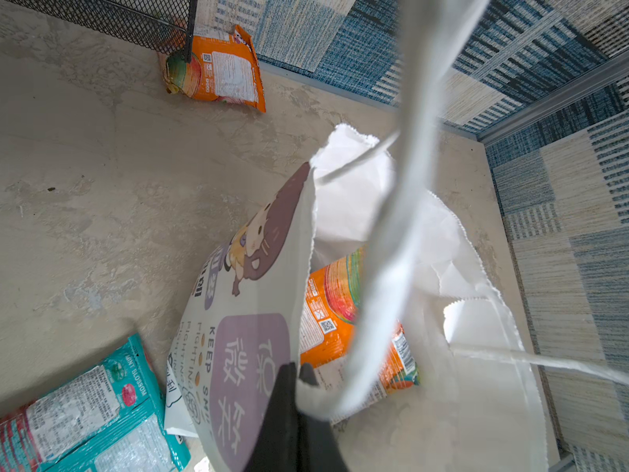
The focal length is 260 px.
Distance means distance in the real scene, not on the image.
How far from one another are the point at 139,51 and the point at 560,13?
69.3 centimetres

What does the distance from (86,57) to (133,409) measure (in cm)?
39.9

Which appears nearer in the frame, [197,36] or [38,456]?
[38,456]

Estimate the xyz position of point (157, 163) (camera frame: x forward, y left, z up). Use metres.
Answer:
(0.328, 0.207, 0.089)

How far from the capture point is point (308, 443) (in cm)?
6.3

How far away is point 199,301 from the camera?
0.22 meters

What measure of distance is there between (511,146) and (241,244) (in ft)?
2.81

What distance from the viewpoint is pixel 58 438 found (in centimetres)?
21.7

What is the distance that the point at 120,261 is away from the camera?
0.29 m

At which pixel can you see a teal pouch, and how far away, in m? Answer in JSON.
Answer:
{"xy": [67, 412], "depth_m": 0.224}

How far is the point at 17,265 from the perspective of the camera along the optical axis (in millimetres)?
242

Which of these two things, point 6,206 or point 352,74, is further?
point 352,74

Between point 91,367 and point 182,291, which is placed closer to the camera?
point 91,367

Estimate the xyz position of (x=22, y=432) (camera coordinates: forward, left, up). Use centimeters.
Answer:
(20.7, 24.7, -15.6)

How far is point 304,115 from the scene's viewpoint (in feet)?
1.54

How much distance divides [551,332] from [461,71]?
0.60 metres

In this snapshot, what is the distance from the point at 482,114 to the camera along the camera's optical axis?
0.71 meters

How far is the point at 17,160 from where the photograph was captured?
0.843ft
